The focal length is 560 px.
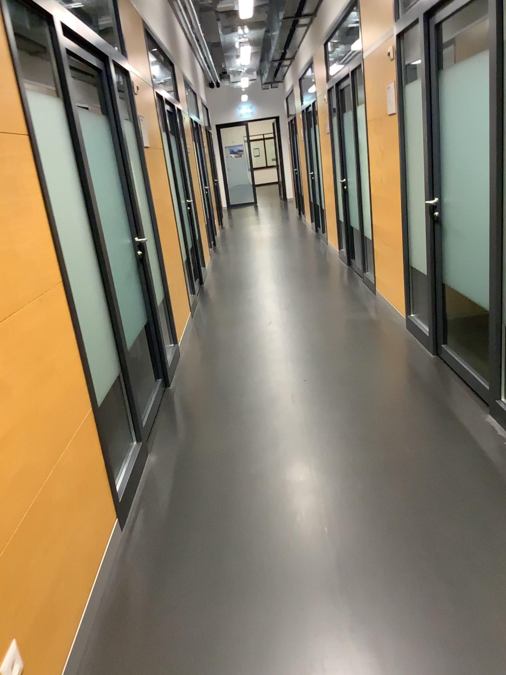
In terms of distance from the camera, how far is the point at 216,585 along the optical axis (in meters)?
1.97

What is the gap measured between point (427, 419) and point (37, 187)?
2.15 metres

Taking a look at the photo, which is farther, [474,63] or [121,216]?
[121,216]

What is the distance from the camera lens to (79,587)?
1.82m

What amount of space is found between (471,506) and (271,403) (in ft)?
4.55

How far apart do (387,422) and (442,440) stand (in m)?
0.33

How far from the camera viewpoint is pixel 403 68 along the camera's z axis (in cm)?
356

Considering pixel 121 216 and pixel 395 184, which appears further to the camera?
pixel 395 184

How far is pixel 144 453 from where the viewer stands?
292 centimetres

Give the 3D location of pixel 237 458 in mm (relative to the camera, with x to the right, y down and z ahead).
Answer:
(-72, 637, 2779)

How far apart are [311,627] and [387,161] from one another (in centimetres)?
350

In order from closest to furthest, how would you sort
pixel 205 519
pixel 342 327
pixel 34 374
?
1. pixel 34 374
2. pixel 205 519
3. pixel 342 327

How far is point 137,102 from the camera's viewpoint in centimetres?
393

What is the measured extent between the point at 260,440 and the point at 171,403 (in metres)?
0.81

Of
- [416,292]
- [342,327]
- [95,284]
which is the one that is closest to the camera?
[95,284]

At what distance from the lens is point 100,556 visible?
6.75 feet

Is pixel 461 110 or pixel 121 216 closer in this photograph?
pixel 461 110

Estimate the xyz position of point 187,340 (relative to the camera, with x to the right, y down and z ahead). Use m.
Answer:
(-0.55, 0.08, 4.73)

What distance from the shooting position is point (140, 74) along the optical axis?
401cm

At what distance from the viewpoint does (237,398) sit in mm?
3477

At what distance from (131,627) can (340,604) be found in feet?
2.24

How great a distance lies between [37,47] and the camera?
395cm

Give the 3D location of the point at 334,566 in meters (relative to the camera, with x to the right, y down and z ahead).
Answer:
(0.29, 0.83, 1.98)
